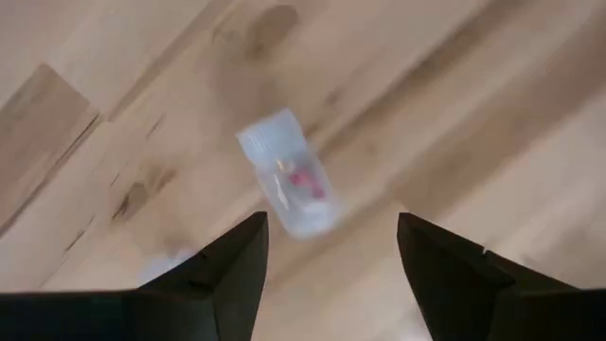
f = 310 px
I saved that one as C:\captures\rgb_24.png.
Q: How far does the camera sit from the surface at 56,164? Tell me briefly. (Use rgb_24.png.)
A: Around 164 mm.
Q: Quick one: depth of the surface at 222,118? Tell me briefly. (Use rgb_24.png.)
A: 166 mm from the camera.
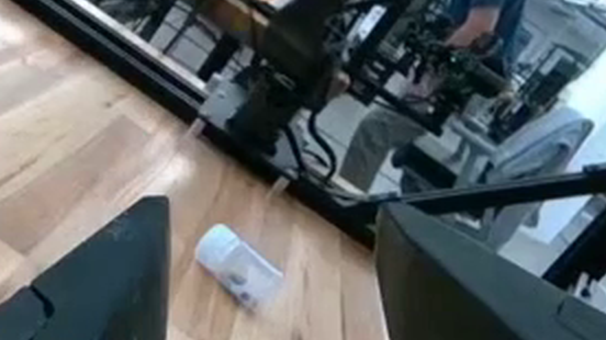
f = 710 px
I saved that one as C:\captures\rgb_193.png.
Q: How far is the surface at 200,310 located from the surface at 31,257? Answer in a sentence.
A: That's roughly 124 mm.
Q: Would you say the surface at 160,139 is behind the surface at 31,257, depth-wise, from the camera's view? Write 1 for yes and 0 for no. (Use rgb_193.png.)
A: 1
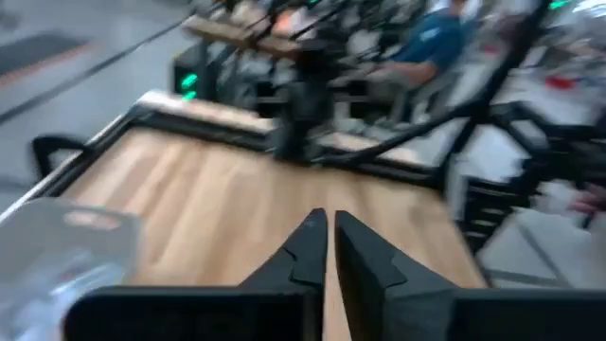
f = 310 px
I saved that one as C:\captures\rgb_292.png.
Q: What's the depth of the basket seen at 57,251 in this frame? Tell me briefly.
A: Depth: 395 mm.
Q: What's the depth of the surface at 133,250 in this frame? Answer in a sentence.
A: It's about 362 mm away.
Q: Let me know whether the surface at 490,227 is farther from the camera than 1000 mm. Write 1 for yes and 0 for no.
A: 0
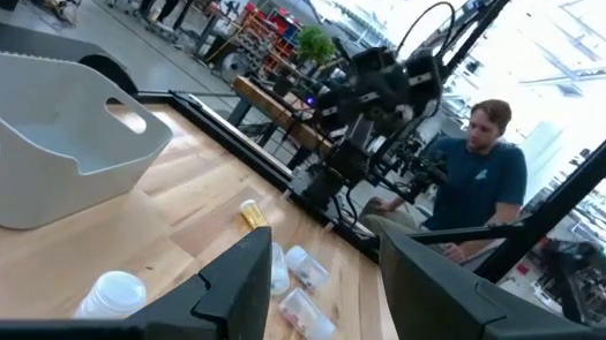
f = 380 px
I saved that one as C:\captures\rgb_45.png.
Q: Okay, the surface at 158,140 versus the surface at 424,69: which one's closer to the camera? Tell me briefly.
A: Looks like the surface at 158,140.
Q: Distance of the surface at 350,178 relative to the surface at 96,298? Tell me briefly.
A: 573 mm
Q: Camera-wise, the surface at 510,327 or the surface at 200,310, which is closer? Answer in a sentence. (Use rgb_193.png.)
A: That's the surface at 510,327.
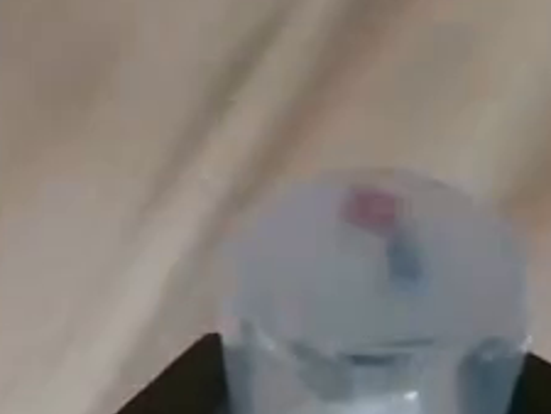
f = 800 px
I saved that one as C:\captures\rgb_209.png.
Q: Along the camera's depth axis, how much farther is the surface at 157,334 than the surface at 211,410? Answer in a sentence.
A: The surface at 157,334 sits 85 mm further back.
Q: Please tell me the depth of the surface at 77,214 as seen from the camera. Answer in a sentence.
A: That's 160 mm.
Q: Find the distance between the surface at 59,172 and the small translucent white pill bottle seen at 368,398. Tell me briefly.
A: 92 mm
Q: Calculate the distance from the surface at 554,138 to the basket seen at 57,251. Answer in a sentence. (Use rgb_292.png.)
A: The distance is about 977 mm.
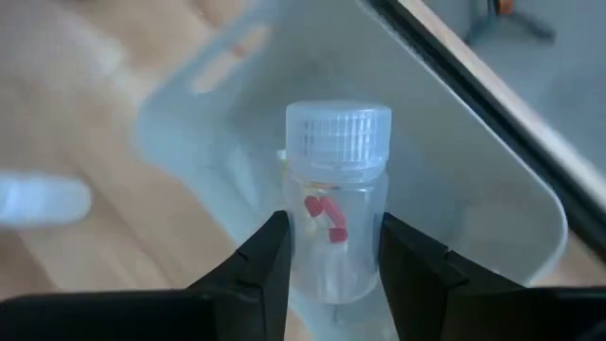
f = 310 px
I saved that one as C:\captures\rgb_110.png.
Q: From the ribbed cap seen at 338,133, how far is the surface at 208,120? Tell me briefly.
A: 147 mm
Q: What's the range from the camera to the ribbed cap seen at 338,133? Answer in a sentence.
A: Its depth is about 84 mm.
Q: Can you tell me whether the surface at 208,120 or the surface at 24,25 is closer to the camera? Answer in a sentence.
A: That would be the surface at 208,120.
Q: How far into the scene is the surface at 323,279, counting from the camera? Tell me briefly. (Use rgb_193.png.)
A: Approximately 648 mm.
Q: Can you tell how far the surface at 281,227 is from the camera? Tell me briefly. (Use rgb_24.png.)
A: 184 mm.
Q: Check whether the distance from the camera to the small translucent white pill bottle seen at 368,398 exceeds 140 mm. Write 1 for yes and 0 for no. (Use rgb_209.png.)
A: 0
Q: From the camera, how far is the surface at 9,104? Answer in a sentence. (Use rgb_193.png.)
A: It's roughly 535 mm from the lens.
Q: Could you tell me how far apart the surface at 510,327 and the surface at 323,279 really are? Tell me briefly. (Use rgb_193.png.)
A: Close to 581 mm.
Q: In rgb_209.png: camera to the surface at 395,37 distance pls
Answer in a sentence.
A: The depth is 153 mm.
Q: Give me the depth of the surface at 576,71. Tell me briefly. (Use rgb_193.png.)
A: Somewhere near 4354 mm.
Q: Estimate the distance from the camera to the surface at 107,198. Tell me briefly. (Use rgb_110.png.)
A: 241 mm from the camera.
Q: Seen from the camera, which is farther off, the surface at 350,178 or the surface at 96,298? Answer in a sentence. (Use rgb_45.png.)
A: The surface at 350,178 is further away.
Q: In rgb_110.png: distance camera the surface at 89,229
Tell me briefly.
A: Looks like 239 mm.
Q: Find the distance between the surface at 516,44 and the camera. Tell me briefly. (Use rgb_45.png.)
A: Maybe 4094 mm.
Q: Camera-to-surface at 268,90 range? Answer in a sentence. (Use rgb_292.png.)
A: The depth is 497 mm.
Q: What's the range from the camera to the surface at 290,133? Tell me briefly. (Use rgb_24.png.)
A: 171 mm, roughly.
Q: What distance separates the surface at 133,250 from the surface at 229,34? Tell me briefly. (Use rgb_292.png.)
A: Approximately 1411 mm.
